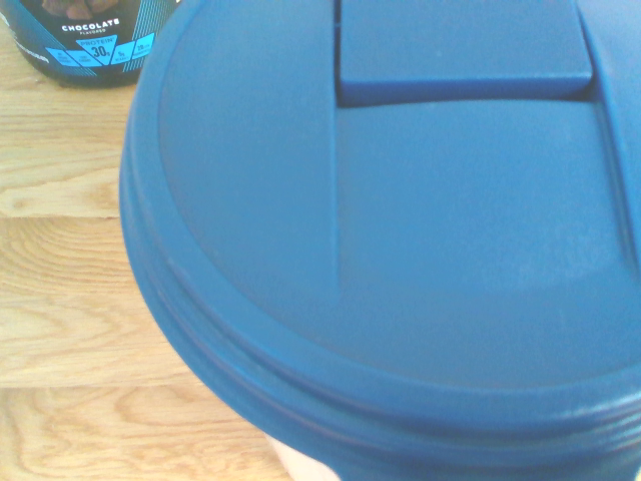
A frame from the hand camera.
Q: What's the straight distance from the spot at (216, 431) over to the spot at (96, 406) (millimeters)? Digits only.
A: 60
Q: Determine the distance from the spot at (92, 124) to the spot at (156, 375). Give it in millimeters. Digits only.
A: 178
Q: What's the z-distance of the spot at (216, 431) from the camera (millimeters)? Digits only.
A: 289
Q: Is the spot at (56, 382) more than 500 mm from where the picture was taken?
A: no
Q: Distance of the spot at (65, 464) from the lens (millimeters)? Digits only.
A: 281
Q: The spot at (92, 124) closer than the spot at (156, 375)?
A: no
Q: What's the distance from my viewpoint to the spot at (96, 406) (millimeters)? Digits only.
A: 296
Q: How far back from the lens is the spot at (16, 75) (millimeters)? Digits only.
A: 414
